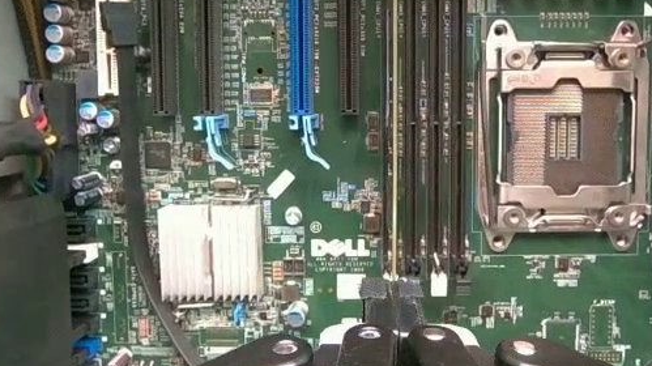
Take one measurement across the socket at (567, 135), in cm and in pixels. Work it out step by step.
True span ≈ 7.7 cm
Edge pixels: (478, 135), (647, 135)
Span in the image = 647 - 478 = 169 px
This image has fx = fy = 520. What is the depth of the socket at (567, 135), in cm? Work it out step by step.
Distance from the camera = focal length * true span / span in the image = 520 * 7.7 / 169 = 23.7 cm
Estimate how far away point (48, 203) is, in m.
0.205
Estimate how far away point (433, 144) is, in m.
0.231
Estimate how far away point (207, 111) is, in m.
0.225
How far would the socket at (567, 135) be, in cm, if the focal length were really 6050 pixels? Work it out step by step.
Distance from the camera = focal length * true span / span in the image = 6050 * 7.7 / 169 = 275.7 cm
